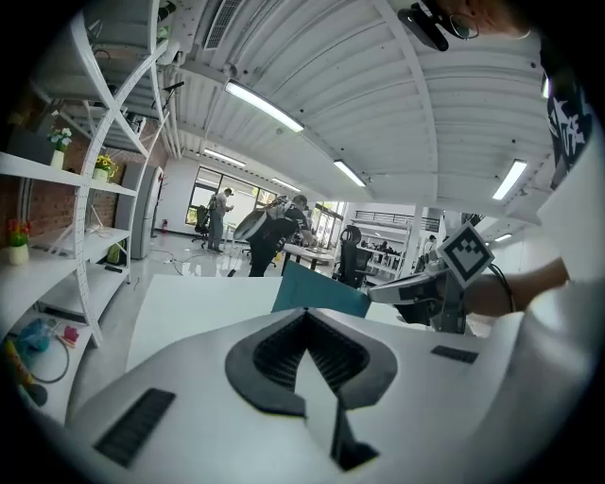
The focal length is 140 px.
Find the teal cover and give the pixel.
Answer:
(317,291)

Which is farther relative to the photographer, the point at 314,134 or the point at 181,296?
the point at 314,134

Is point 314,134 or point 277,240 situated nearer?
point 277,240

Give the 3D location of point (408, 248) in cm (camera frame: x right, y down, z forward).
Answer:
(292.4, 22.3, 342.0)

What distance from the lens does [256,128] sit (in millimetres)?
2387

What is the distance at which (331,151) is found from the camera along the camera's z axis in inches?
103.21

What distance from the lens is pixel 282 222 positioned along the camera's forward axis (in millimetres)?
1566

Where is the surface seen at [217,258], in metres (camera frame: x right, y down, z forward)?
(-1.940, 0.421, 2.960)

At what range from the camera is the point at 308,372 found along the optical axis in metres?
0.19

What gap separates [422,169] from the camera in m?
2.28

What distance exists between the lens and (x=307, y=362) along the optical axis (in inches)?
8.28

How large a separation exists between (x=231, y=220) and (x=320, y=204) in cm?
308.1

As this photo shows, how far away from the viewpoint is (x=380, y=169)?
2886 mm

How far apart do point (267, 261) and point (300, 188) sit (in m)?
3.65

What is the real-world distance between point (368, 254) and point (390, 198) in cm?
256.4

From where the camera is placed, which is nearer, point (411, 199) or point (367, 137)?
point (367, 137)

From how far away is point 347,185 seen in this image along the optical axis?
13.842 feet

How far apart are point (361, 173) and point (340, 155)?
33.37 inches
